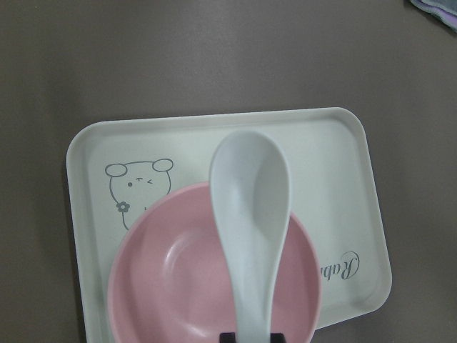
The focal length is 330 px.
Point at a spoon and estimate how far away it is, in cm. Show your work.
Location: (250, 182)
Edge pixels: (219, 236), (284, 236)
Size in the image = 284 - 219 = 65 px
Real size ~ 3.2 cm
Distance = focal length * real size / size in the image = 330 * 3.2 / 65 = 16.2 cm
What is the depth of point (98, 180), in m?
0.29
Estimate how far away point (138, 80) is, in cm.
31.4
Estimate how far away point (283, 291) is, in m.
0.24
